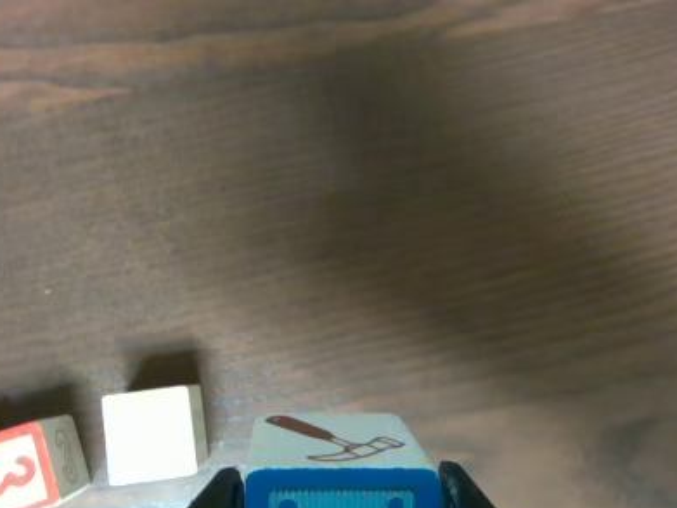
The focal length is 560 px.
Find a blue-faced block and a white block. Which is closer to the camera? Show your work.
Blue-faced block: pixel (341, 494), depth: about 8.0 cm
White block: pixel (156, 449), depth: about 19.2 cm
Depths: 8.0 < 19.2
Answer: blue-faced block
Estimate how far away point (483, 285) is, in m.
0.237
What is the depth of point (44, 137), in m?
0.233
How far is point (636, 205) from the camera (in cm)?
24.5
